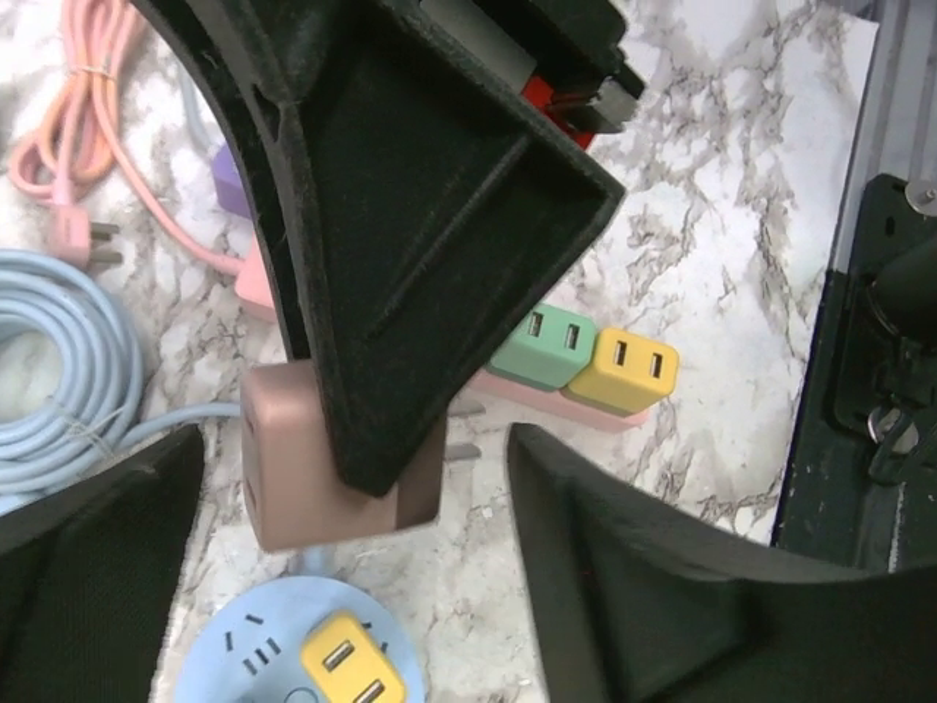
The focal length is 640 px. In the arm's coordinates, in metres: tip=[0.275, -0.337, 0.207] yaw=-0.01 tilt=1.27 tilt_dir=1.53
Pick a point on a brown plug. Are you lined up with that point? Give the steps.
Brown plug: pixel (305, 508)
Spot straight below the gripper: (355, 438)
Offset right in the picture ≈ -0.011 m
Offset up in the picture ≈ -0.017 m
Picture right, in the arm's axes = (cos(yaw), sin(yaw)) = (cos(-0.01), sin(-0.01)) = (1.000, -0.010)
Picture up, in the arm's axes = (-sin(yaw), cos(yaw)) = (0.010, 1.000)
Move = offset right · picture right + offset up · picture up = -0.011 · (1.000, -0.010) + (-0.017) · (0.010, 1.000) = (-0.011, -0.017) m
New position = tip + move = (0.275, -0.337) + (-0.011, -0.017) = (0.264, -0.354) m
Distance to move = √((-0.011)² + (-0.017)²) = 0.02025 m
Lined up (within 0.02 m)? 0.02025 ≥ 0.02, so no
